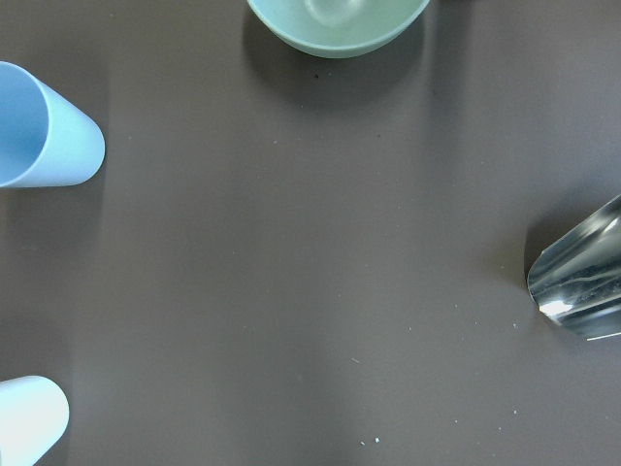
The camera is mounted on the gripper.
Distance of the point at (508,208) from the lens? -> Its depth is about 33.0 centimetres.
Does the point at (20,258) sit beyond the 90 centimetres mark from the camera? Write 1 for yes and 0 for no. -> 0
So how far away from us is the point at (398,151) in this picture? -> I'd estimate 33.6 centimetres.
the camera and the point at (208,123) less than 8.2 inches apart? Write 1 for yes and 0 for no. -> 0
